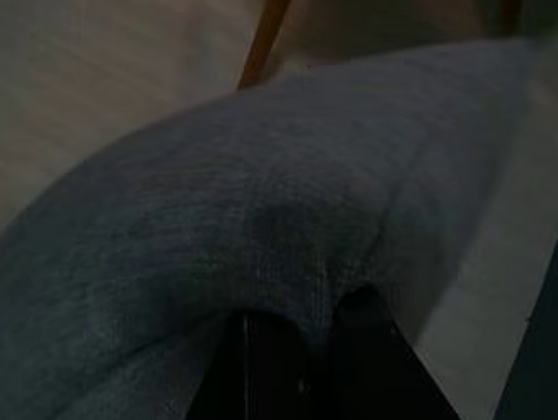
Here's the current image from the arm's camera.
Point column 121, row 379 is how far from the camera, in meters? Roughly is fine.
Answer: The depth is 0.10 m.
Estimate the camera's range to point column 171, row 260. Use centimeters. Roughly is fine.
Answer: Roughly 9 cm from the viewpoint.
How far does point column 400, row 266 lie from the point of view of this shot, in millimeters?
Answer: I'd say 105 mm.
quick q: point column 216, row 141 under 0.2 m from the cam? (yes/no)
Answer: Yes.
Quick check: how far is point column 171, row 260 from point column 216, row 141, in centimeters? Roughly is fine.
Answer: Straight line: 2 cm.
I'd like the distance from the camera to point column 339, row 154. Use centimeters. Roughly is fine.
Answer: The camera is 10 cm from point column 339, row 154.
